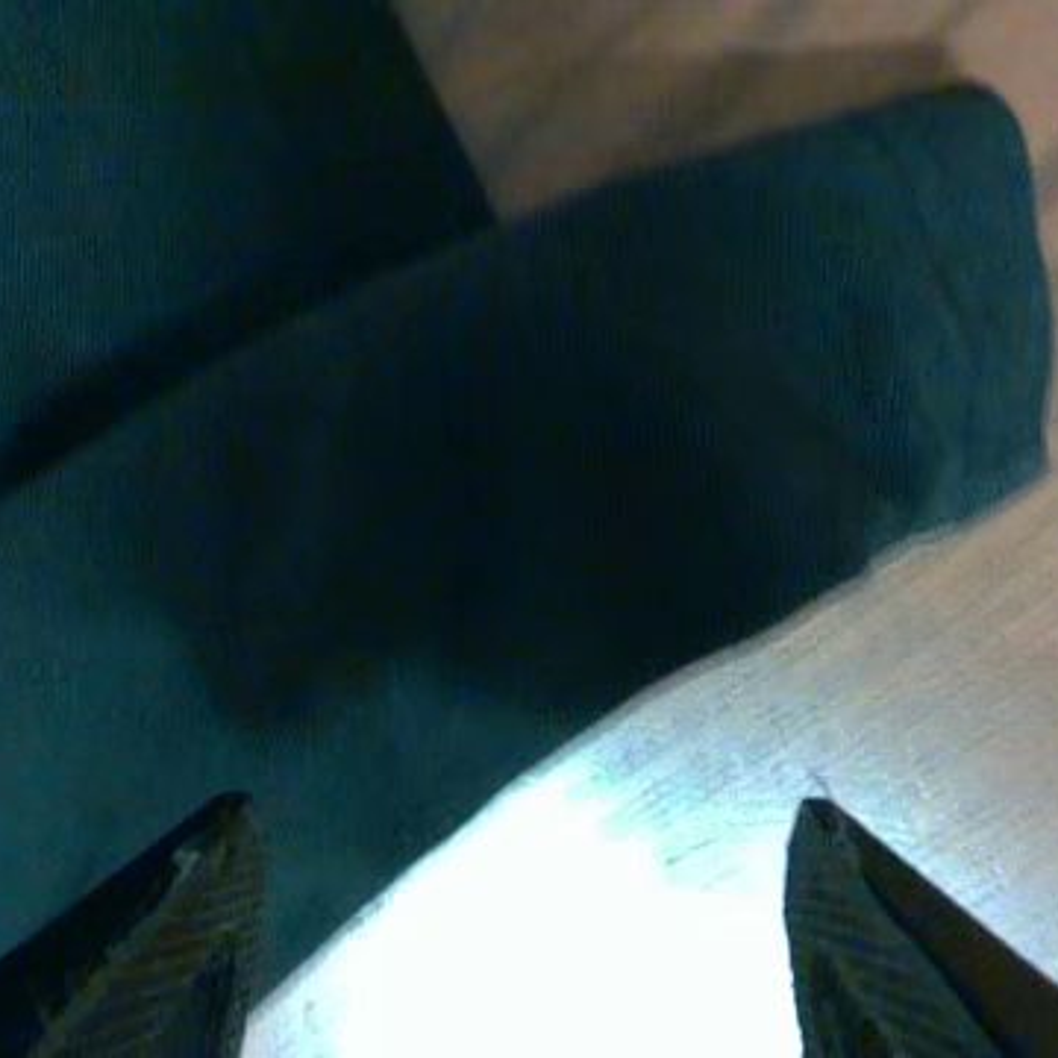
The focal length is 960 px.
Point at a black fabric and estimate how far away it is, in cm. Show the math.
Location: (480, 495)
Edges: (227, 84), (358, 903)
Size in pixels = sqrt((358 - 227)^2 + (903 - 84)^2) = 829 px
Physical size ≈ 12.3 cm
Depth = focal length * physical size / size in pixels = 960 * 12.3 / 829 = 14.2 cm
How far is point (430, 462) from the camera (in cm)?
13.5
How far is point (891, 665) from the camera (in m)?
0.144
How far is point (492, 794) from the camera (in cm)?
14.4
